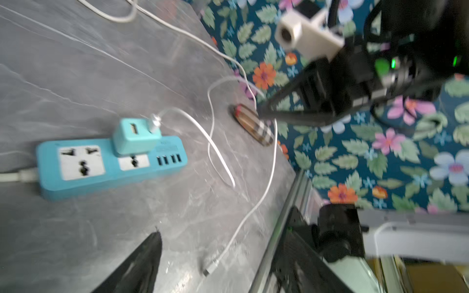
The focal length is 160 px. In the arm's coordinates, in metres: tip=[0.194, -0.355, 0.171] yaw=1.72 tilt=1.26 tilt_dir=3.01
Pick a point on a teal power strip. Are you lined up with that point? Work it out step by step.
Teal power strip: pixel (80, 167)
Spot straight below the gripper: (137, 266)
Offset right in the picture ~ -0.091 m
Offset up in the picture ~ 0.072 m
Picture right, in the arm's axes = (cos(yaw), sin(yaw)) = (cos(1.72), sin(1.72)) = (-0.149, 0.989)
Picture up, in the arm's axes = (-sin(yaw), cos(yaw)) = (-0.989, -0.149)
Move = offset right * picture right + offset up * picture up = -0.091 * (-0.149, 0.989) + 0.072 * (-0.989, -0.149) = (-0.058, -0.101) m
New position = tip + move = (0.194, -0.355) + (-0.058, -0.101) = (0.136, -0.456) m
Distance to move = sqrt((-0.058)**2 + (-0.101)**2) = 0.116 m
Lined up (within 0.02 m)? 0.116 >= 0.02, so no
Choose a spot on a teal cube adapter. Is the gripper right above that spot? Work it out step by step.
Teal cube adapter: pixel (137, 132)
Spot straight below the gripper: (137, 266)
Offset right in the picture ~ -0.059 m
Offset up in the picture ~ 0.105 m
Picture right, in the arm's axes = (cos(yaw), sin(yaw)) = (cos(1.72), sin(1.72)) = (-0.149, 0.989)
Picture up, in the arm's axes = (-sin(yaw), cos(yaw)) = (-0.989, -0.149)
Move = offset right * picture right + offset up * picture up = -0.059 * (-0.149, 0.989) + 0.105 * (-0.989, -0.149) = (-0.095, -0.074) m
New position = tip + move = (0.194, -0.355) + (-0.095, -0.074) = (0.099, -0.429) m
Distance to move = sqrt((-0.095)**2 + (-0.074)**2) = 0.120 m
Lined up (within 0.02 m)? 0.120 >= 0.02, so no
